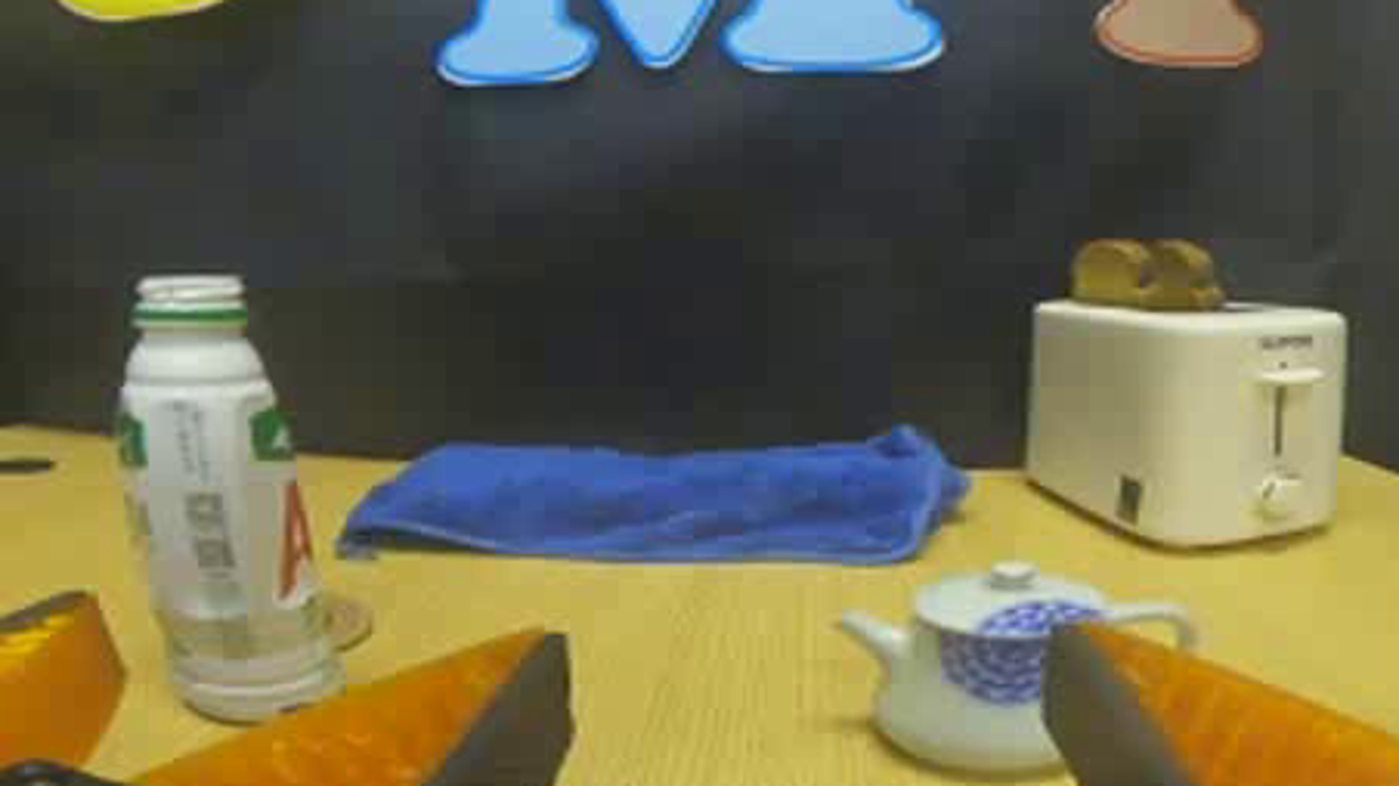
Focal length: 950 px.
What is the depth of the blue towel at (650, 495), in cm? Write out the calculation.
Physical size ≈ 37.3 cm
Edge pixels: (369, 495), (964, 495)
Size in the image = 964 - 369 = 595 px
Distance = focal length * physical size / size in the image = 950 * 37.3 / 595 = 59.6 cm
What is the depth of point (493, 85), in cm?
67.5
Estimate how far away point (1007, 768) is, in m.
0.276
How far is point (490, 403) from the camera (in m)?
0.715
